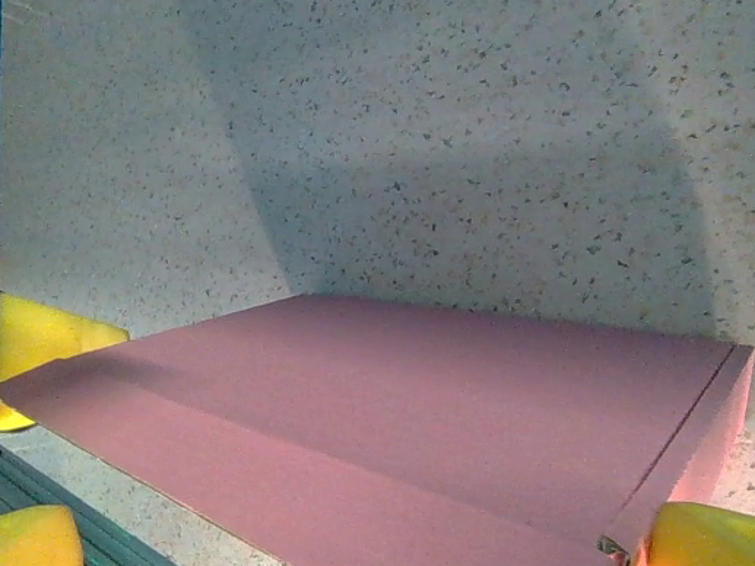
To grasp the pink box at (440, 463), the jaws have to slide right.
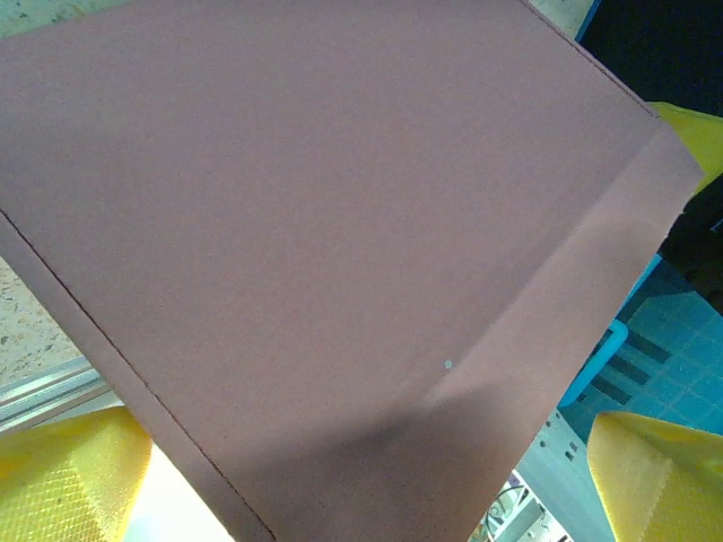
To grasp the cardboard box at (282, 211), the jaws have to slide left.
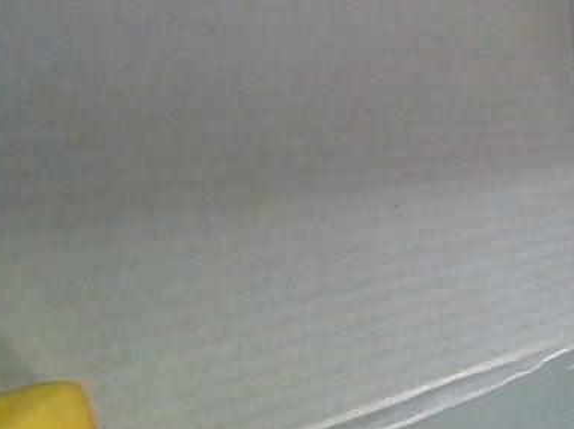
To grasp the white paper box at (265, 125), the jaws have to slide left.
